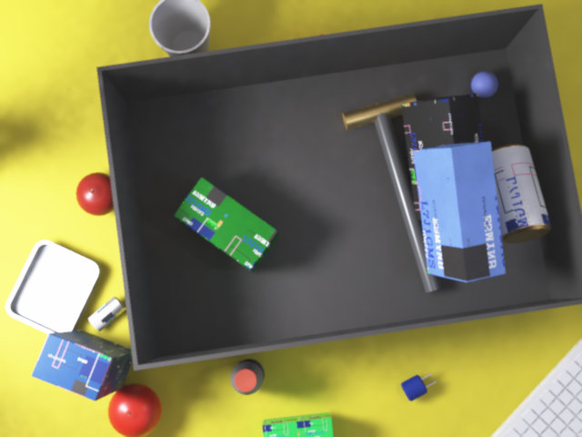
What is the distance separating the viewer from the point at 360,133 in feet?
4.043

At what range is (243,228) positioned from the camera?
1.132m

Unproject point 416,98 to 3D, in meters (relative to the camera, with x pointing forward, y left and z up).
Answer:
(1.238, -0.193, 0.183)

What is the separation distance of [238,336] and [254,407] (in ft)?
0.348

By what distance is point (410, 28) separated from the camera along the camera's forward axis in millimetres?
1086

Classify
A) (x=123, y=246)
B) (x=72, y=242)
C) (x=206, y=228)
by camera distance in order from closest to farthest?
(x=123, y=246) → (x=206, y=228) → (x=72, y=242)

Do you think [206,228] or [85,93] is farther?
[85,93]

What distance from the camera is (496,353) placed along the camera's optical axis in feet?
3.932

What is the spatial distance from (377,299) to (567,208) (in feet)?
0.990

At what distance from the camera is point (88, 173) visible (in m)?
1.228

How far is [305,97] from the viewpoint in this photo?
4.063ft

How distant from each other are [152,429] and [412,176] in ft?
1.698

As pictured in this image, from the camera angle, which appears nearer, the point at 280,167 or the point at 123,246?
the point at 123,246

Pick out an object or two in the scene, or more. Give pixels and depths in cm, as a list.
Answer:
- box (83,363): 103.6 cm
- bottle (247,377): 109.1 cm

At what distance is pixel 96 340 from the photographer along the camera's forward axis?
114.4 centimetres

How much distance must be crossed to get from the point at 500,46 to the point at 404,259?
0.357 m

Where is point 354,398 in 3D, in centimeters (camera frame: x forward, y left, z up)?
(119.1, -9.3, -26.4)

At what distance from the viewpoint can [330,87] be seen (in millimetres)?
1240
